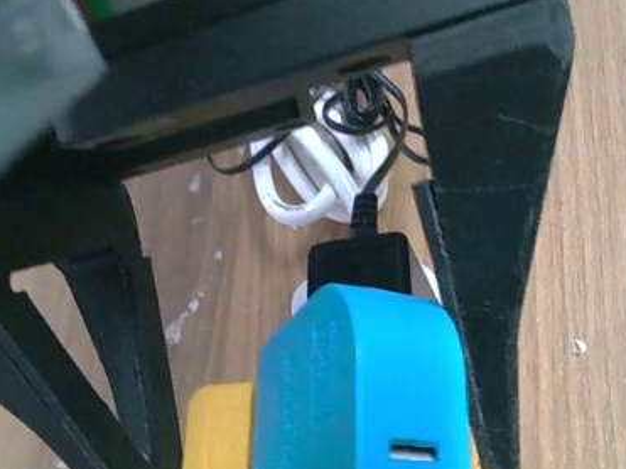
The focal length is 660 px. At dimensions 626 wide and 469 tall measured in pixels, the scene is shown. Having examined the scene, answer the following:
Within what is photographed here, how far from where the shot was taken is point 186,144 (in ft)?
0.461

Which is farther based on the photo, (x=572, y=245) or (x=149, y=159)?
(x=572, y=245)

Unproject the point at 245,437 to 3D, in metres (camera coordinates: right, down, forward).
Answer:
(-0.014, 0.043, 0.137)

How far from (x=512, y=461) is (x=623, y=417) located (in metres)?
0.107

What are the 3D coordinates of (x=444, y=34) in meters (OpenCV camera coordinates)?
(0.016, -0.024, 0.081)

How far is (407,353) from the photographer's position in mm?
85

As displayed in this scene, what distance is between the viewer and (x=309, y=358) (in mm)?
101

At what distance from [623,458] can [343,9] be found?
0.557 feet

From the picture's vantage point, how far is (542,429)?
20.2 cm

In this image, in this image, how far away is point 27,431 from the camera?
0.274m

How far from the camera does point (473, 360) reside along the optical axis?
0.333 feet

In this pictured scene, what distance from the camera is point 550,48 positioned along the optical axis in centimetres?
7.9

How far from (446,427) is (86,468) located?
0.241 ft

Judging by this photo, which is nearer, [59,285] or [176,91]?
[176,91]

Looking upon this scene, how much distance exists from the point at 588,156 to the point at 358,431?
0.623 ft

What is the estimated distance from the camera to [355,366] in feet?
0.274

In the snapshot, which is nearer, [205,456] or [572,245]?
[205,456]

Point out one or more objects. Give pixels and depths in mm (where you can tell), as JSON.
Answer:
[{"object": "coiled white cord", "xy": [307, 183]}, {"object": "black plug", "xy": [365, 253], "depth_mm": 159}, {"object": "blue extension socket", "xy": [356, 461], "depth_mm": 78}]
